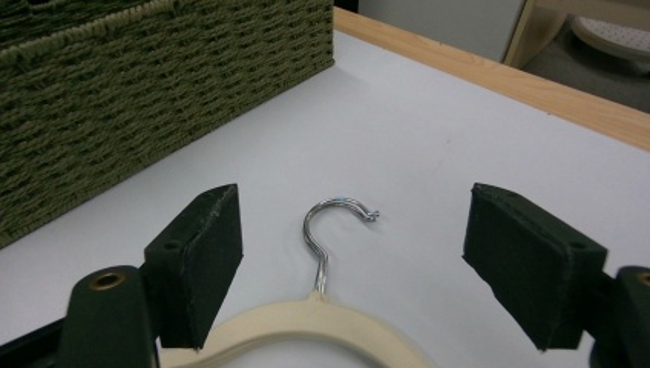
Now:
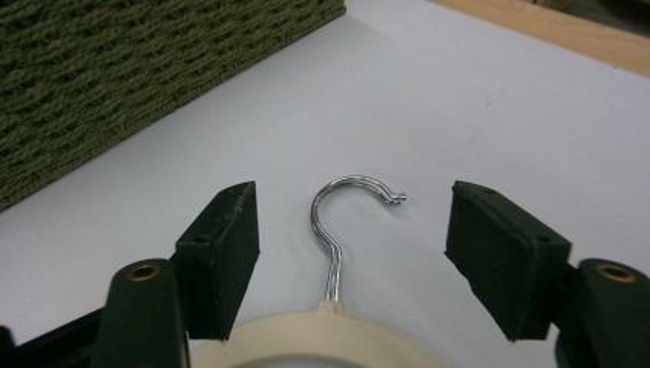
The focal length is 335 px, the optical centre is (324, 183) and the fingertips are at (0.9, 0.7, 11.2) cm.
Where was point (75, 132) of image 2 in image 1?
[110, 160]
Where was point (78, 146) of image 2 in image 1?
[111, 171]
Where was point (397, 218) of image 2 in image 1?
[373, 231]
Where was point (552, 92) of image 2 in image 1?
[500, 132]
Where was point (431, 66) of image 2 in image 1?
[404, 110]
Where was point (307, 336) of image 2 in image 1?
[299, 319]
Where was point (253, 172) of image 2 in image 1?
[254, 194]
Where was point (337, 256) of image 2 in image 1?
[325, 260]
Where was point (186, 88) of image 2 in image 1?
[200, 125]
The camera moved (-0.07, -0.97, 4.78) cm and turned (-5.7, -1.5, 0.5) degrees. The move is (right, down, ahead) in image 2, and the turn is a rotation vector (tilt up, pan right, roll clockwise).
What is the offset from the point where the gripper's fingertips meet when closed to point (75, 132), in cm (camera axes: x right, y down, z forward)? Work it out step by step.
In image 1: (110, 160)
Lens distortion: small
With the camera's turn undone = (110, 160) rotated by (5.7, 1.5, -0.5) degrees = (119, 129)
Shift in x = 119 − 75 = 44 px
Pixels from centre = 119 − 324 = -205 px
Depth = (focal length × move right − pixels from centre × move ahead) ÷ shift = (335 × (-0.07) − (-205) × 4.78) ÷ 44 = (-23.45 − (-979.9)) ÷ 44 = 956.45 ÷ 44 = 21.7 cm
Right of the camera ≈ -16.3 cm
Down from the camera ≈ -3.3 cm
From the fingertips = (right, down, depth) − fingertips = (-16.3, -3.3, 21.7) − (0.9, 0.7, 11.2) = (-17.2, -4.0, 10.5) cm
Would closing now pinch that exact spot? no
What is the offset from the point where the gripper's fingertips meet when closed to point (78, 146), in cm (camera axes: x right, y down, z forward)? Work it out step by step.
In image 1: (111, 171)
Lens distortion: small
With the camera's turn undone = (111, 171) rotated by (5.7, 1.5, -0.5) degrees = (121, 140)
Shift in x = 121 − 78 = 43 px
Pixels from centre = 121 − 324 = -203 px
Depth = (focal length × move right − pixels from centre × move ahead) ÷ shift = (335 × (-0.07) − (-203) × 4.78) ÷ 43 = (-23.45 − (-970.34)) ÷ 43 = 946.89 ÷ 43 = 22.0 cm
Right of the camera ≈ -16.3 cm
Down from the camera ≈ -2.5 cm
From the fingertips = (right, down, depth) − fingertips = (-16.3, -2.5, 22.0) − (0.9, 0.7, 11.2) = (-17.2, -3.2, 10.8) cm
Would closing now pinch that exact spot? no
